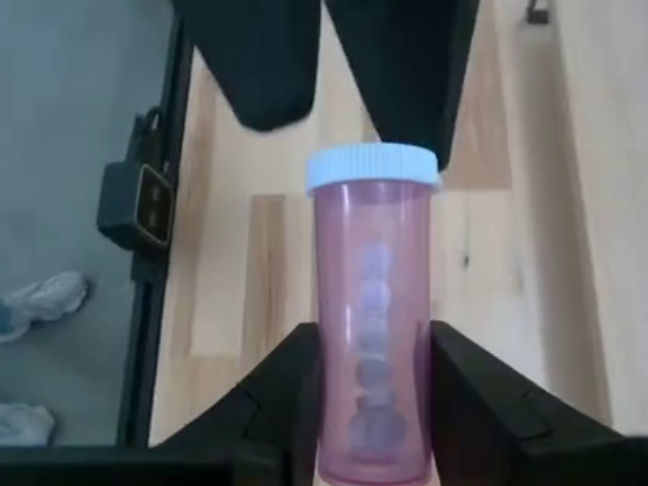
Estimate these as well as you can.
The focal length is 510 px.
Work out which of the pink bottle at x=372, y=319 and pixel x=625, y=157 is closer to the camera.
The pink bottle at x=372, y=319
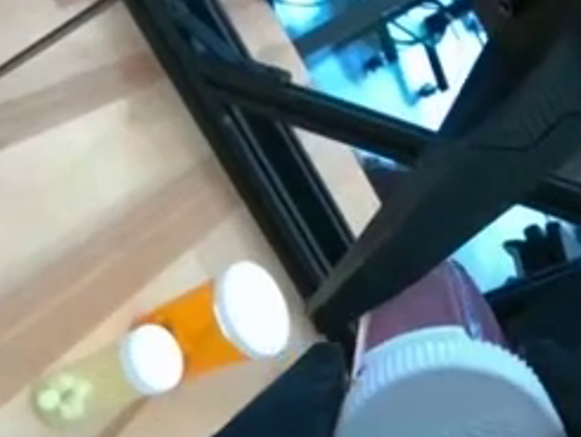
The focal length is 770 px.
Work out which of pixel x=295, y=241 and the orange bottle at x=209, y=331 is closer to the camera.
The orange bottle at x=209, y=331
